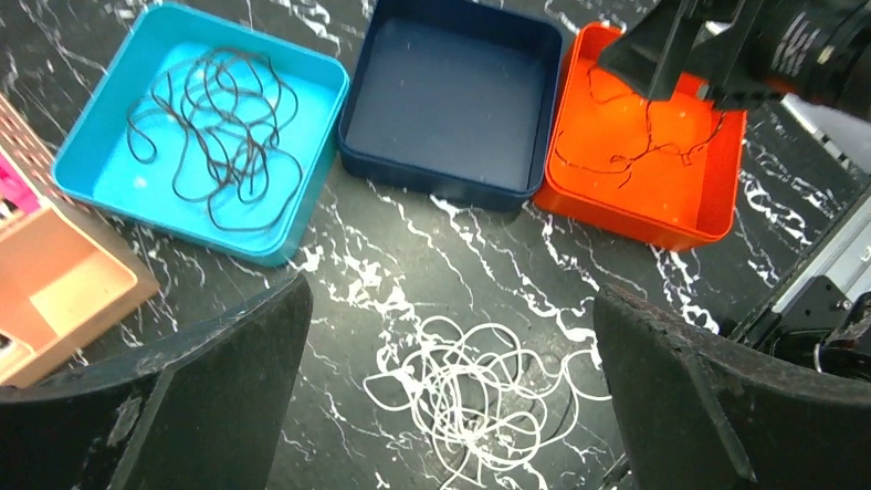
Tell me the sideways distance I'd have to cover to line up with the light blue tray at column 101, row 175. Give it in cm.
Left 30.9 centimetres
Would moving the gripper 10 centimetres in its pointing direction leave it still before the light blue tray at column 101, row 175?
Yep
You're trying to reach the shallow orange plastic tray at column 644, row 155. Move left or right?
Right
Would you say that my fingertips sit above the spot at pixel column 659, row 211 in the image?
Nope
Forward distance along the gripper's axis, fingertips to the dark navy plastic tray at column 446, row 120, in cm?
31.1 centimetres
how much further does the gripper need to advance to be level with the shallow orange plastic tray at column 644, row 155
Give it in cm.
30.2 centimetres
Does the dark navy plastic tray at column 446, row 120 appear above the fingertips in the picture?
Yep
